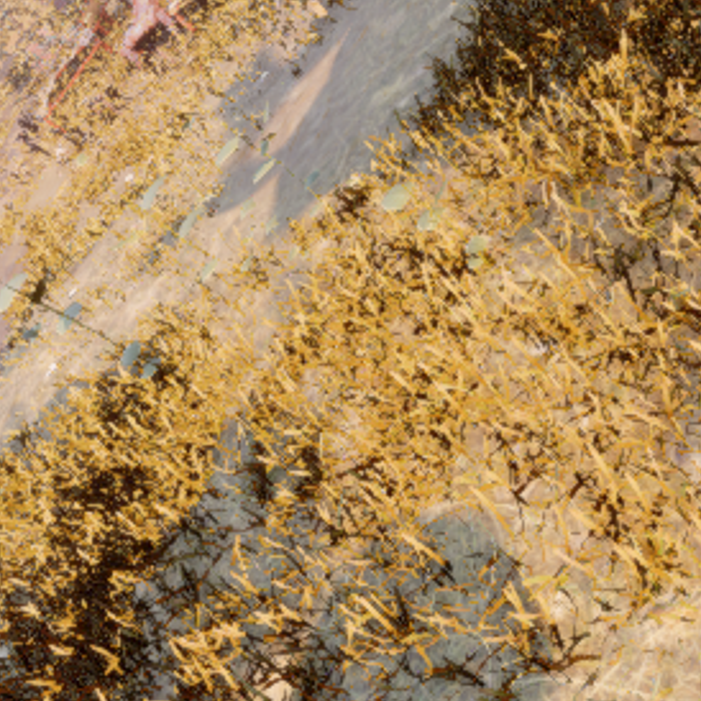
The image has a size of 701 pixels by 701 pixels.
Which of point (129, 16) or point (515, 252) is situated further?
point (129, 16)

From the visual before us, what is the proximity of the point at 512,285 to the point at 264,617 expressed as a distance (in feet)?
9.82

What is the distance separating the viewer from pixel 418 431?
6.16 metres

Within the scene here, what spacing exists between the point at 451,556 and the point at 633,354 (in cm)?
188

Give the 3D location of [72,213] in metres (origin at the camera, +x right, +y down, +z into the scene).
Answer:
(-5.95, -3.10, 18.76)

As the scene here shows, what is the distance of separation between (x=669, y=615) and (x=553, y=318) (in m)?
2.10

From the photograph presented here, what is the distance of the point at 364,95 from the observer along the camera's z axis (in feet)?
33.2

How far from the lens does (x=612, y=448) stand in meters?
5.00

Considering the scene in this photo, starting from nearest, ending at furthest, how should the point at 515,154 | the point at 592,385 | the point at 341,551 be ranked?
the point at 592,385 → the point at 341,551 → the point at 515,154

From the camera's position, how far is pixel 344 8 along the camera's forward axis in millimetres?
12827

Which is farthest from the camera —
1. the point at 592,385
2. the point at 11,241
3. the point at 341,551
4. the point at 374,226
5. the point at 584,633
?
the point at 11,241

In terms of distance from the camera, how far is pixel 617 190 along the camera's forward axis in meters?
5.57

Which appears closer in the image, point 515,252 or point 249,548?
point 515,252

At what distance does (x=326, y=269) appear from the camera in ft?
27.1

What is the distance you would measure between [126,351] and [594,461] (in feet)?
16.5

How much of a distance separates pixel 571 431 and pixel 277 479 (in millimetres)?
3257

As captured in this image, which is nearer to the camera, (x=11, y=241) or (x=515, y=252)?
(x=515, y=252)

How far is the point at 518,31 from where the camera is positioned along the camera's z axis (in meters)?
7.40

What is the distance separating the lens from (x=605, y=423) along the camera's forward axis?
4.71 m

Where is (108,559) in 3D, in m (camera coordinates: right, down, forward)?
(-2.38, 2.06, 9.00)

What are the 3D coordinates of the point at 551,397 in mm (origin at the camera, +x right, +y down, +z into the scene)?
(1396, 310, 5524)

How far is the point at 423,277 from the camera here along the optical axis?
6.95m

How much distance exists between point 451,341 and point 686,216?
6.26ft
